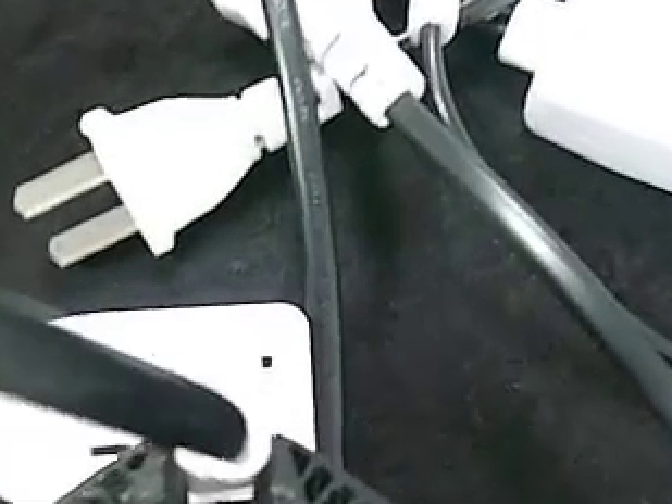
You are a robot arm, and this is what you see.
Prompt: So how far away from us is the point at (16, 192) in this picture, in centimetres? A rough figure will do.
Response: 17 centimetres

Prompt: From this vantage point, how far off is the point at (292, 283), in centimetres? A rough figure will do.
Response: 17 centimetres

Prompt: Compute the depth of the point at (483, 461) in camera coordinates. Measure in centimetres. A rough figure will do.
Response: 16 centimetres

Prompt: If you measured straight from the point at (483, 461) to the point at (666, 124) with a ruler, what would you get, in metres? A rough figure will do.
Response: 0.06 metres

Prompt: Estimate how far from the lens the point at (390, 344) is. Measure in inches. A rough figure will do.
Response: 6 inches

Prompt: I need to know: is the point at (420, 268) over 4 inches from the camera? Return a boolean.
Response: true

